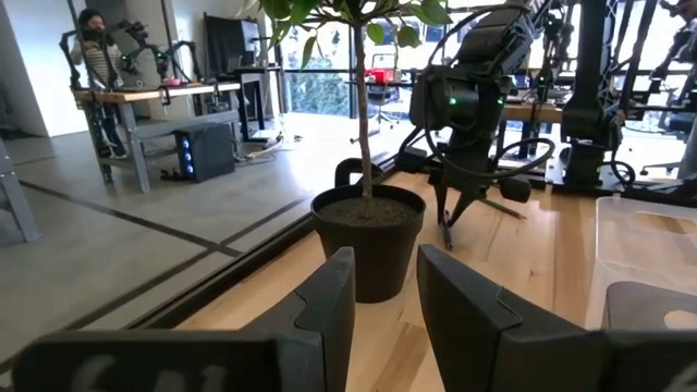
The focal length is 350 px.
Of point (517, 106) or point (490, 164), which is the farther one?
point (517, 106)

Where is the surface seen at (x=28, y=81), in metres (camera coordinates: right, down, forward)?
(-3.971, -1.460, 4.294)

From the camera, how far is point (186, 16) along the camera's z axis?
13.706 ft

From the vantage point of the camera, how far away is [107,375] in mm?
37

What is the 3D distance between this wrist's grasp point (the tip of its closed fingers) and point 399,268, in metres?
0.264

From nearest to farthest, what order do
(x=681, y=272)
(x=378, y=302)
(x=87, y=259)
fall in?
(x=378, y=302) → (x=681, y=272) → (x=87, y=259)

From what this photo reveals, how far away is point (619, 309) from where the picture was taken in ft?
0.890

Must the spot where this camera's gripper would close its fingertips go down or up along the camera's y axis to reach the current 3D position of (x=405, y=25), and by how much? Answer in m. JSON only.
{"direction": "up", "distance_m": 0.179}

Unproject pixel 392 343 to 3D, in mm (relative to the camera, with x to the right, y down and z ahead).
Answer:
(37, 132, 323)

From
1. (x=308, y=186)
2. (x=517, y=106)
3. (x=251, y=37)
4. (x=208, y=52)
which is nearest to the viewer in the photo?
(x=517, y=106)

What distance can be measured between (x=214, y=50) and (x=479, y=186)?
4701 mm

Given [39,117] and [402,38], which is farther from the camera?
[39,117]

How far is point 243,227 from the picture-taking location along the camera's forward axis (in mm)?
2479

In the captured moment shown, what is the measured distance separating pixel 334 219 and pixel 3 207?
3.073 metres

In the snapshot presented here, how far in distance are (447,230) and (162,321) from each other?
1.241 ft

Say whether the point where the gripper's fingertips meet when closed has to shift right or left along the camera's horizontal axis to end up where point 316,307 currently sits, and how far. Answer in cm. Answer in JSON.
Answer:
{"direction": "left", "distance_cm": 1.7}

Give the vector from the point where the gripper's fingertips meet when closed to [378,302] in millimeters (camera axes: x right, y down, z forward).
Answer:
(18, 90, 267)

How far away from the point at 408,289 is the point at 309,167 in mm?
3500

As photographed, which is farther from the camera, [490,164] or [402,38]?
[490,164]

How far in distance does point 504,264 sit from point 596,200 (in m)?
0.319

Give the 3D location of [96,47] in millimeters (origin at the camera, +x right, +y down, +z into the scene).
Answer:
(-2233, -1333, 3046)

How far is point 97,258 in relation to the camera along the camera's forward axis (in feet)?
6.837

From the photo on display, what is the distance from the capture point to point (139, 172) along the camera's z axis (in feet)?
10.303

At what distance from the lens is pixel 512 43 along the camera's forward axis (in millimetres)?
428

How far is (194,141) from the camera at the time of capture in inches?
129.72

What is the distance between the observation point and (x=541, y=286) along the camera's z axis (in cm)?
39.6

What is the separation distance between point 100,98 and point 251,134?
2150 mm
